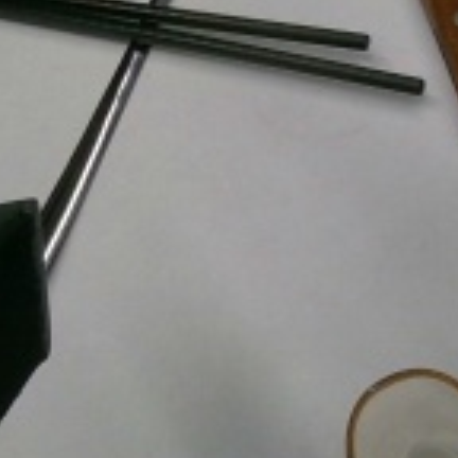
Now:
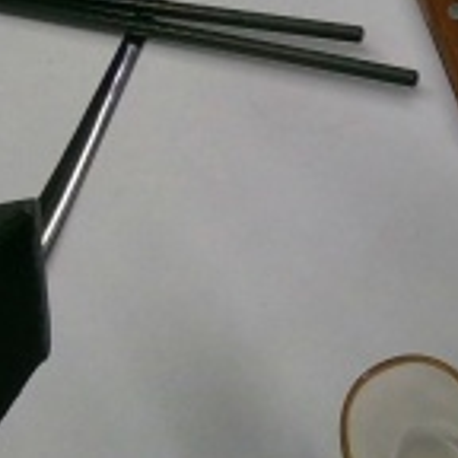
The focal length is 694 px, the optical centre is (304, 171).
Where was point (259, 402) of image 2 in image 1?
[264, 414]
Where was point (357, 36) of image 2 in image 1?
[363, 43]
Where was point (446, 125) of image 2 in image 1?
[453, 134]
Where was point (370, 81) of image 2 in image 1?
[376, 89]
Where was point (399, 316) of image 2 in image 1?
[405, 327]
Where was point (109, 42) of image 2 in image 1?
[114, 50]
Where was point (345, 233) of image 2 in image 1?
[350, 243]
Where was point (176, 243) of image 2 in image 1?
[181, 252]
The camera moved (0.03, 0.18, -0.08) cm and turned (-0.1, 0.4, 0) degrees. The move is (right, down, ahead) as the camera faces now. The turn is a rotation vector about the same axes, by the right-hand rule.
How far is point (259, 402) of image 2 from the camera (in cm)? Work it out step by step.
Match in image 1: (264, 414)
Lens distortion: small
Without the rotation = (264, 414) rotated by (0.1, -0.4, 0) degrees = (259, 413)
Shift in y = 413 - 402 = 11 px
Pixels from centre = 413 - 171 = 242 px
Depth = (focal length * move down - pixels from centre * move ahead) / shift = (694 * 0.18 - 242 * (-0.08)) / 11 = (124.92 - (-19.36)) / 11 = 144.28 / 11 = 13.1 cm
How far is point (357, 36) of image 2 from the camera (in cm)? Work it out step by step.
Match in image 1: (363, 43)
Lens distortion: small
Without the rotation = (363, 43) rotated by (0.1, -0.4, 0) degrees = (358, 42)
Shift in y = 42 - 36 = 6 px, too small to triangulate
Depth ~ 19.0 cm
